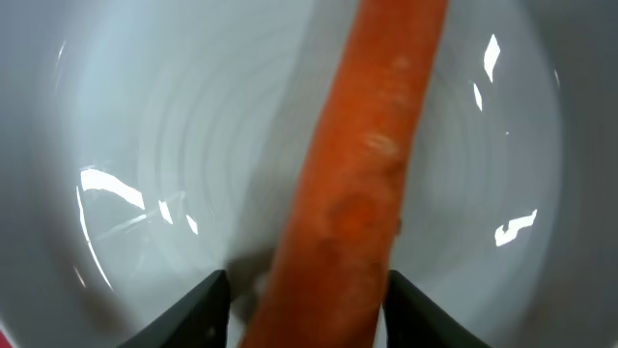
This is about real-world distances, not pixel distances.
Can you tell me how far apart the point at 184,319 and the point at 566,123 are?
4.65 inches

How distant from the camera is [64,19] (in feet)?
0.27

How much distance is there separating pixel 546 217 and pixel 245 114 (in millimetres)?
101

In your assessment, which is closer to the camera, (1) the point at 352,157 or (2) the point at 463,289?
(1) the point at 352,157

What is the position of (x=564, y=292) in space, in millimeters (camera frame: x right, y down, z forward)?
(77, 36, 94)

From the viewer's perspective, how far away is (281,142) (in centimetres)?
9.7

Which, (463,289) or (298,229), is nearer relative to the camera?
(298,229)

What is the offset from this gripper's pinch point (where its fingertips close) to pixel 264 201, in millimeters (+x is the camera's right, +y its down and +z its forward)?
(-13, -25, 4)

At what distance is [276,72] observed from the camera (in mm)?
94

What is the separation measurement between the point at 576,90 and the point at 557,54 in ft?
0.04

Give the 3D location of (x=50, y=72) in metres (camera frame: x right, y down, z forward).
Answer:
(-0.071, -0.028, 0.085)

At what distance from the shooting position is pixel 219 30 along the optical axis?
0.09 m

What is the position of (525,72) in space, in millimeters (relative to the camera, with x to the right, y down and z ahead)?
(66, -31, 95)

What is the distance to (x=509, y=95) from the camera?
0.10 m

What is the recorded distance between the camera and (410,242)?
0.335 ft

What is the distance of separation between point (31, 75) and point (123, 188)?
1.47 inches

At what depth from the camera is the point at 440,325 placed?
62 millimetres

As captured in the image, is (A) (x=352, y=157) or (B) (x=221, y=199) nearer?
(A) (x=352, y=157)

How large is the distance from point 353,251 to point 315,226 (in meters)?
0.01

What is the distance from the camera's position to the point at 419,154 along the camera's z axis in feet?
0.32

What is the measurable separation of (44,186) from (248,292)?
0.07 m

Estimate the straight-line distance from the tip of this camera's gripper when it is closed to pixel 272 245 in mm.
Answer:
16

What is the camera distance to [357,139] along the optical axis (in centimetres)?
7.5

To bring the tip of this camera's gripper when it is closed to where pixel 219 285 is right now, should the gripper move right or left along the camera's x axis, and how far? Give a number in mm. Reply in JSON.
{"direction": "left", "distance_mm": 24}
